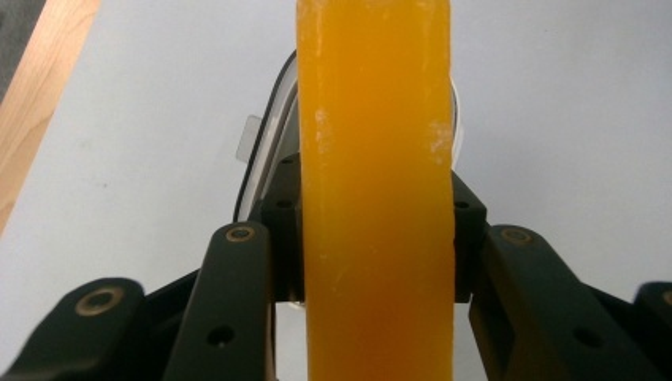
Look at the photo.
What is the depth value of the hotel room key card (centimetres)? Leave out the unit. Not in this picture.
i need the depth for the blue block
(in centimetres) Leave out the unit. Blue block not found.
